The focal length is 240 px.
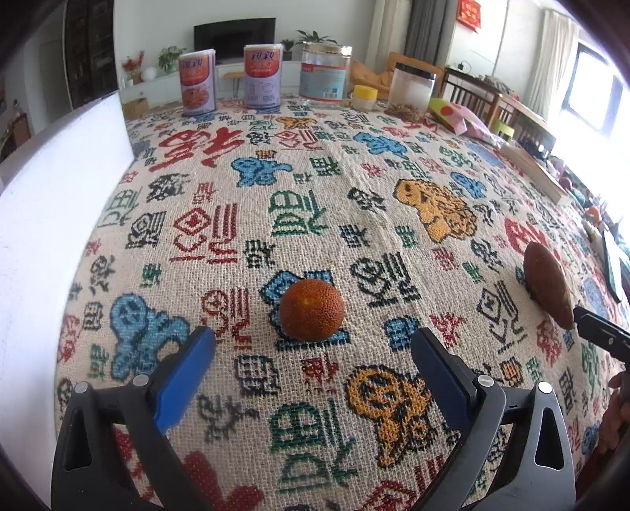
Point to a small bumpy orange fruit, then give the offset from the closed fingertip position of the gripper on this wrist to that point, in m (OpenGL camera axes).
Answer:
(312, 310), offset (0.000, 0.012, 0.021)

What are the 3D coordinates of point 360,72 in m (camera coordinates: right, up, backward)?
(0.404, 1.567, -1.547)

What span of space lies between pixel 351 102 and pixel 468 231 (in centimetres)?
35.6

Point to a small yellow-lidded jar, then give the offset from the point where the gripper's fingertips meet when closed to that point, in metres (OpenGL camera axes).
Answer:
(364, 98), offset (0.100, 0.341, -0.248)

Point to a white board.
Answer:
[51,219]

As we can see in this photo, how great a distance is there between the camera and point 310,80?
13.26 inches

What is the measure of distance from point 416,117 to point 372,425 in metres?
0.51

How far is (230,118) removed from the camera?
321 millimetres

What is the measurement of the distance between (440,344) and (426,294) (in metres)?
0.07

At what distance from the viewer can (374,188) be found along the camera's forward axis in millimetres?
222

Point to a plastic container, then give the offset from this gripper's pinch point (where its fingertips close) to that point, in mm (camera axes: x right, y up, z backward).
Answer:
(412, 92), offset (198, 367, -235)

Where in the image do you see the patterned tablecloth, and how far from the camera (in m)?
[298,188], 0.209 m

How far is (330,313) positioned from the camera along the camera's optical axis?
4.34 inches

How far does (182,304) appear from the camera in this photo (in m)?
0.13

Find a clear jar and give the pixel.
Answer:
(325, 74)

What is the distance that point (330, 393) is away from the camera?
10.8cm

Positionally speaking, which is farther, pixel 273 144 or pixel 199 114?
pixel 199 114

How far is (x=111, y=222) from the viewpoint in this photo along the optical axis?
16.5cm

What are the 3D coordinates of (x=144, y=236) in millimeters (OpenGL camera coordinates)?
(-132, 18, -159)

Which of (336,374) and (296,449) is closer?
(296,449)

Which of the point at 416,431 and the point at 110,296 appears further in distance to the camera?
the point at 110,296

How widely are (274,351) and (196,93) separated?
0.41 meters

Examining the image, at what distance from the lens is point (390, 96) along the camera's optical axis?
0.40m
